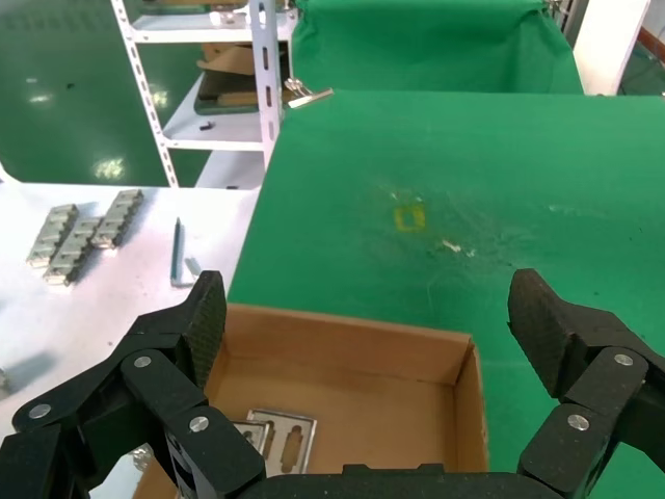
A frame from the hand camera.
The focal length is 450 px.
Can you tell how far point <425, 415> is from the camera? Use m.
The camera sees point <425, 415> at a depth of 0.315 m.

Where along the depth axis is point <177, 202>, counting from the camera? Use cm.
Point <177, 202> is at a depth of 66.1 cm.

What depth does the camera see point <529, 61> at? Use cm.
The z-distance from the camera to point <529, 61> is 110.6 cm.

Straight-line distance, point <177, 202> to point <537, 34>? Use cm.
The direct distance between point <177, 202> and point <537, 34> works out to 93.6 cm.

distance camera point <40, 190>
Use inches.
From the lens, point <40, 190> is about 27.2 in away.

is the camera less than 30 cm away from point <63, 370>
No.

